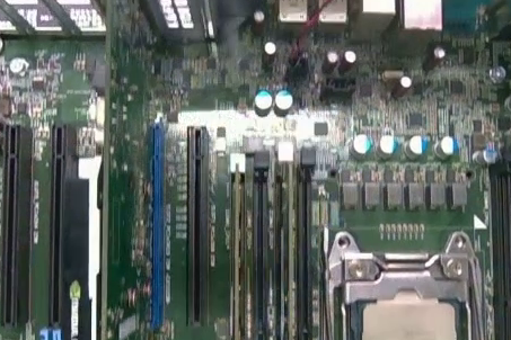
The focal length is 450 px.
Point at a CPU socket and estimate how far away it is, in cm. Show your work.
Location: (411, 330)
Edge pixels: (328, 332), (483, 330)
Span in pixels = √((483 - 328)² + (332 - 330)²) = 155 px
True span ≈ 7.2 cm
Distance from the camera = focal length · true span / span in pixels = 450 · 7.2 / 155 = 20.9 cm
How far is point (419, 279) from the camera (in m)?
0.20
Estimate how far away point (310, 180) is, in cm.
20.6
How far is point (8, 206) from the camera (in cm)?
19.7
